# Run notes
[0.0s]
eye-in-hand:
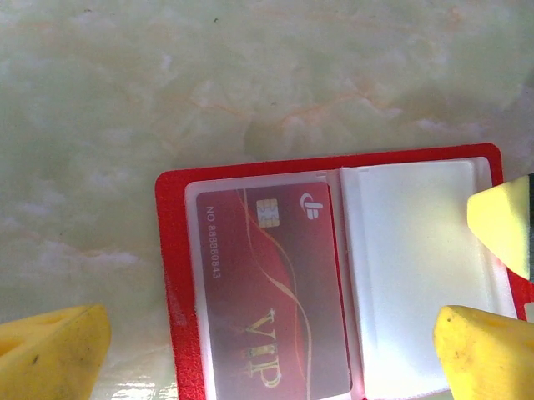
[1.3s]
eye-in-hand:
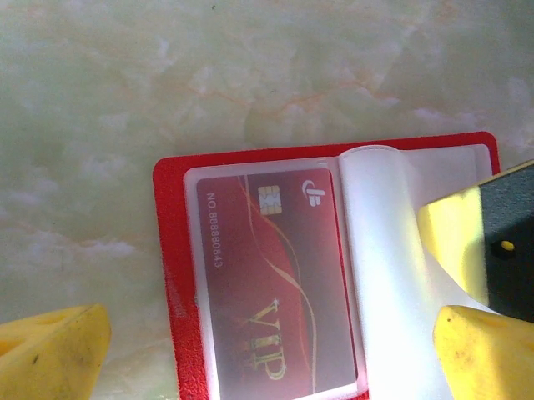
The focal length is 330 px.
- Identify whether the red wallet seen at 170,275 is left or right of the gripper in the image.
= left
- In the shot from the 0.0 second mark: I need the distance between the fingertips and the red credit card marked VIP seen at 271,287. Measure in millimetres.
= 33
